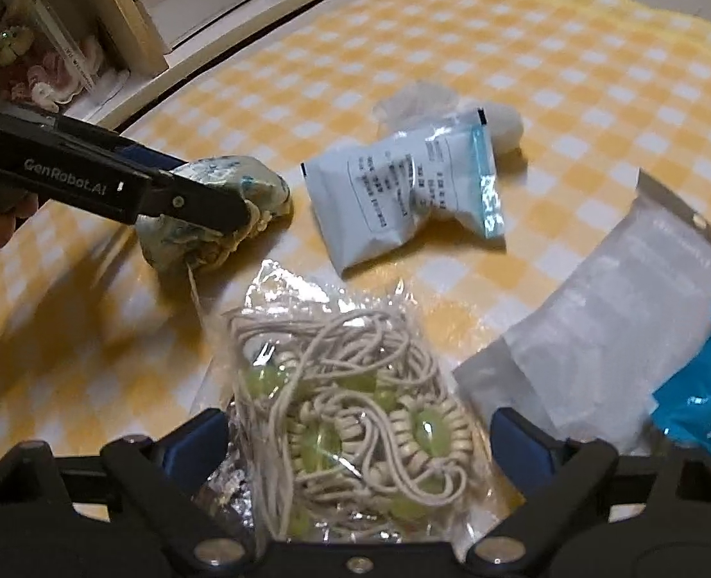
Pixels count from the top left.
Q: does the camera sit more than 0.3 meters from the spot at (436,191)
A: Nope.
Q: From this vantage point, how far off is the spot at (609,365)?
A: Approximately 0.152 meters.
Q: How far from the camera would you say the yellow checked cloth at (641,62) is?
A: Approximately 0.287 meters.
Q: what is distance of the spot at (142,486) to the camera
A: Approximately 0.070 meters.
Q: I'm wondering how far the spot at (175,338) is from the yellow checked cloth at (641,62).
A: Approximately 0.370 meters.
Q: So which is further, the spot at (376,87) or the spot at (280,329)?
A: The spot at (376,87).
